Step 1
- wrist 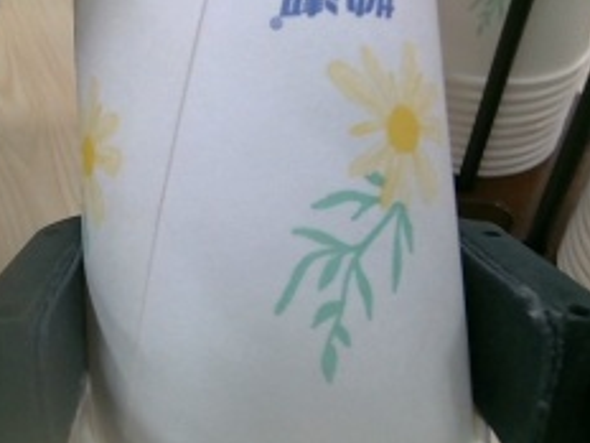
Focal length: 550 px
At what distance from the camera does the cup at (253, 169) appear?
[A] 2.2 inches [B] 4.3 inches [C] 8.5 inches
A
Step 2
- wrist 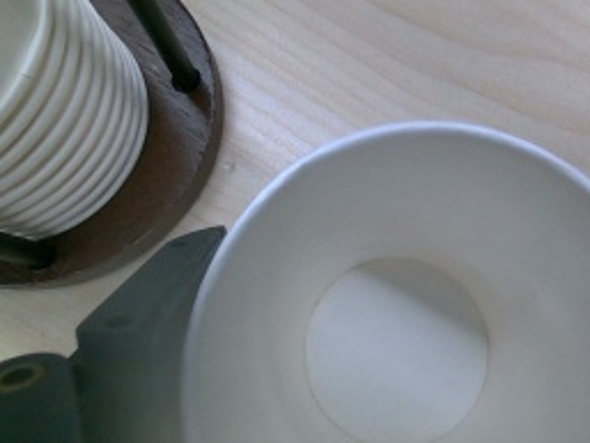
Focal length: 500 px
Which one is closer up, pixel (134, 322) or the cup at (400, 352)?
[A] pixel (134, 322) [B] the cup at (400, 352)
A
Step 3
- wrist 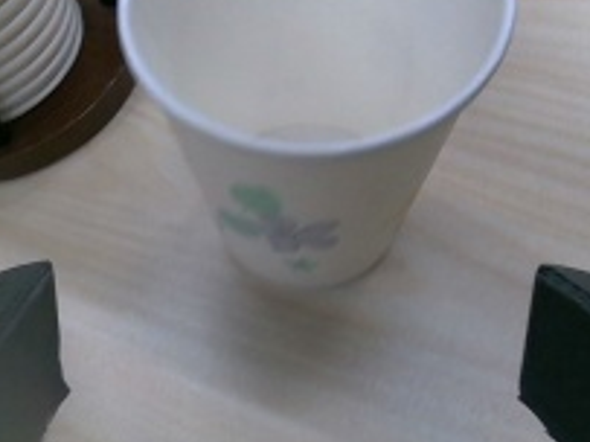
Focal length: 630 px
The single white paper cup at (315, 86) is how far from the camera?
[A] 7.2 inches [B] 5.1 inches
A
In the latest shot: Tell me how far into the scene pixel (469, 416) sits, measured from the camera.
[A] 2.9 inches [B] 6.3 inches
B
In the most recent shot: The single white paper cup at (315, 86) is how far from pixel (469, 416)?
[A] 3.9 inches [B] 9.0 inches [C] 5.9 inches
A
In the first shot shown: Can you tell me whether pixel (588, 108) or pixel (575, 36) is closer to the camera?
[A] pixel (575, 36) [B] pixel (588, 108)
B
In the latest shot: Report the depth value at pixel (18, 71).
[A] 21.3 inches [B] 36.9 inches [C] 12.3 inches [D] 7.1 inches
D
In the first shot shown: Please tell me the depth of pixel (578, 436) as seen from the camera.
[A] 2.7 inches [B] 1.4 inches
A
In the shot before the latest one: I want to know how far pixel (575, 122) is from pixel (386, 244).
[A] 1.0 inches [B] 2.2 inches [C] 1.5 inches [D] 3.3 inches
D
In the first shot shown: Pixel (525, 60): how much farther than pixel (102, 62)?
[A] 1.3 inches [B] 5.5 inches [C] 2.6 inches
B
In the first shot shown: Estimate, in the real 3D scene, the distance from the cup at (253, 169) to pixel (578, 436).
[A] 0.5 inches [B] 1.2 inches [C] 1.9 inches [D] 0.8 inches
C
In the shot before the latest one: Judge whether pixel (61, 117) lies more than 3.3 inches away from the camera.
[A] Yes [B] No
A
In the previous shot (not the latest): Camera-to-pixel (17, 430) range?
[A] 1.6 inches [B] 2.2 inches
B
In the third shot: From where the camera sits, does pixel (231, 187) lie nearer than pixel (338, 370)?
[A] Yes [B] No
A
